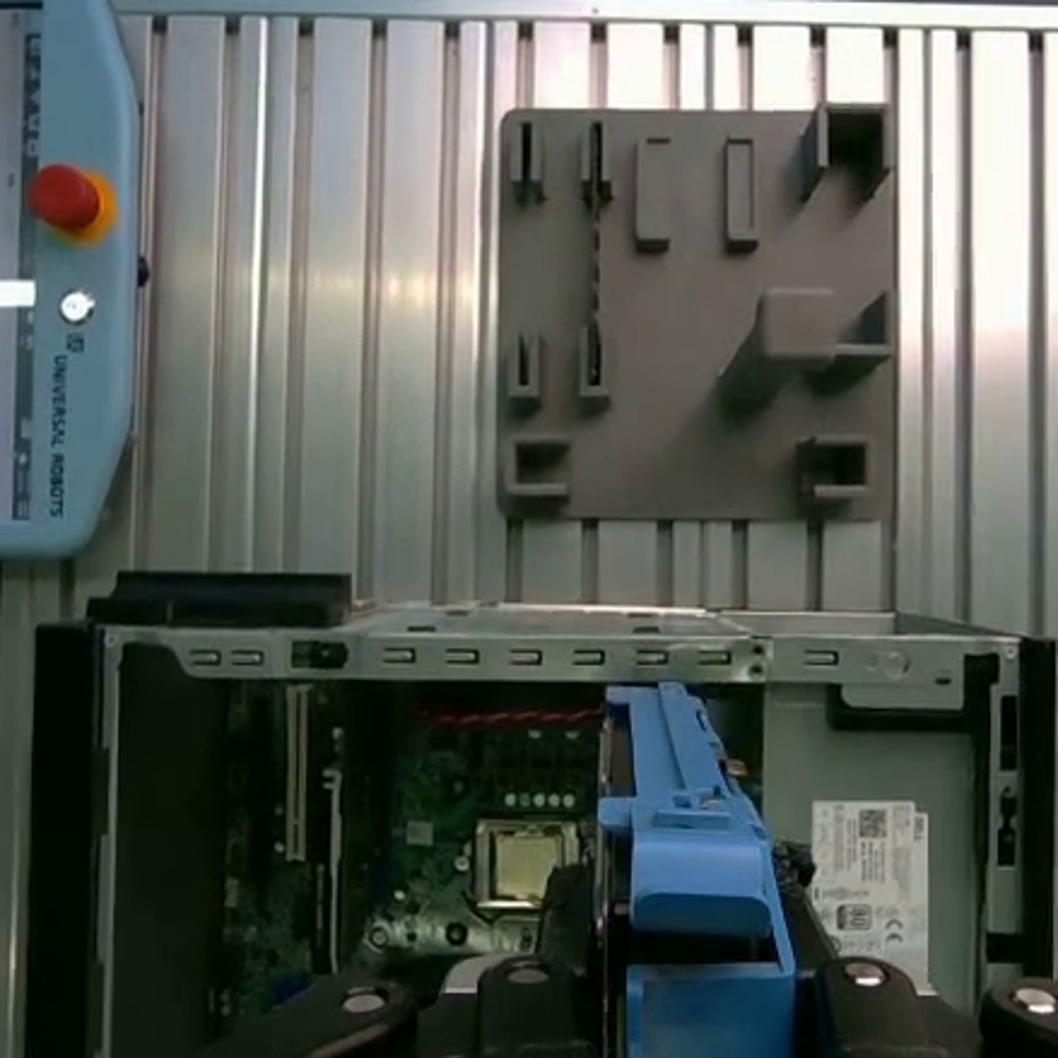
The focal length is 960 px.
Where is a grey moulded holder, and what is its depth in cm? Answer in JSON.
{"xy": [697, 261], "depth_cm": 49.8}
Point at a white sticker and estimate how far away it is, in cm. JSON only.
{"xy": [868, 844], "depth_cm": 34.7}
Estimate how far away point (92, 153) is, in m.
0.46
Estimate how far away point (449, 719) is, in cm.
48.3
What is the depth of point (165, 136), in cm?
50.8
